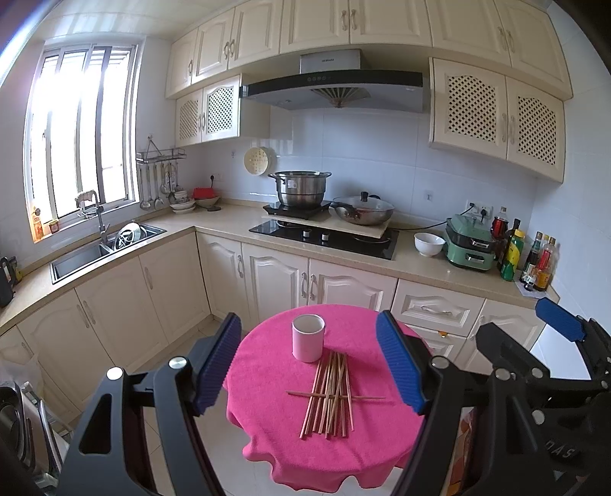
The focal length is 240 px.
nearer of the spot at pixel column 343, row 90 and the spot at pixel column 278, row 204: spot at pixel column 343, row 90
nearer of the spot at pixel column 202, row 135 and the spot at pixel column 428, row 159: spot at pixel column 428, row 159
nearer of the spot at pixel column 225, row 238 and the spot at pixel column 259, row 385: spot at pixel column 259, row 385
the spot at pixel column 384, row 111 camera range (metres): 1.142
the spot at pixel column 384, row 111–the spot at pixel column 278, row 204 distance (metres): 0.847
